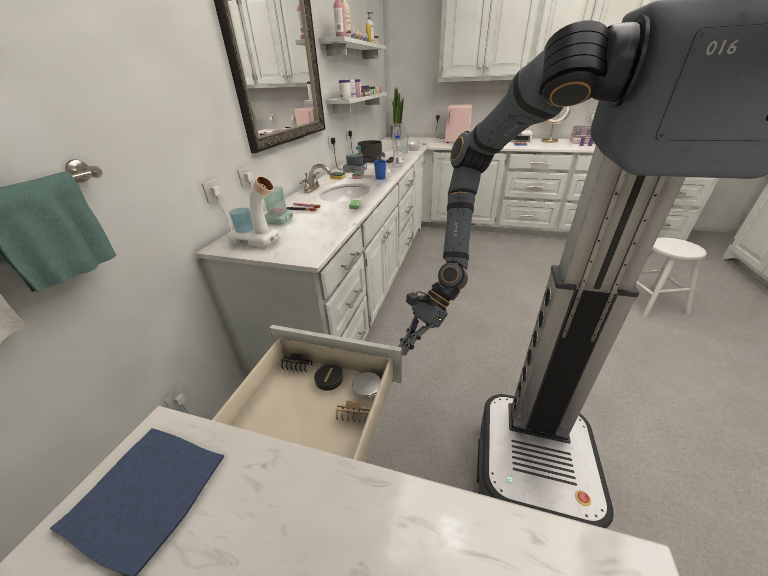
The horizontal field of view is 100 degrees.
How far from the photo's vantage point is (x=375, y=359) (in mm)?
798

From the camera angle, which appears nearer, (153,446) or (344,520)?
(344,520)

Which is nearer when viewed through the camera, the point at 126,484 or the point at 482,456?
the point at 126,484

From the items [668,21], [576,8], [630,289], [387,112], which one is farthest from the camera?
[387,112]

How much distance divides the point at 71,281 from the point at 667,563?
4.618 feet

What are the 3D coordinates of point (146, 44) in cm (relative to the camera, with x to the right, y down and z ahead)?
(-77.5, -79.4, 104.7)

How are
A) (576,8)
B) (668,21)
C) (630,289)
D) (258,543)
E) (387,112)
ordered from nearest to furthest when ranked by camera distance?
1. (258,543)
2. (668,21)
3. (630,289)
4. (576,8)
5. (387,112)

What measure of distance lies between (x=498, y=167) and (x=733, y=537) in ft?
9.101

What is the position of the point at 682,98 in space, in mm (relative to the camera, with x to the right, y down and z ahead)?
(457, -290, 492)

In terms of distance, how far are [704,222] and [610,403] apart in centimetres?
294.8

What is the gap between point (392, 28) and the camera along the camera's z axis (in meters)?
3.129

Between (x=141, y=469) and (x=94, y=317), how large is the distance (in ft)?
2.455

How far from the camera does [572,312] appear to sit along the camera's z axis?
937 mm

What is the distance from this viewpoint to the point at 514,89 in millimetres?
608

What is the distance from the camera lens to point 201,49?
4.082 ft

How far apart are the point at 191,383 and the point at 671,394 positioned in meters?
2.374

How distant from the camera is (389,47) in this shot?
3.219 metres

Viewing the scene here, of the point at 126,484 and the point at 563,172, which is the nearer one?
the point at 126,484

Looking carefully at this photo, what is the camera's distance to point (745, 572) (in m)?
1.090

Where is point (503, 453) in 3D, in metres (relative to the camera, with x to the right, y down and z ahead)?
(0.449, 0.622, 1.207)

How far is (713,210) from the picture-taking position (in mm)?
3205

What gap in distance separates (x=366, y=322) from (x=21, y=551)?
155.2 cm

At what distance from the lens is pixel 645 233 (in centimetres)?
78.1
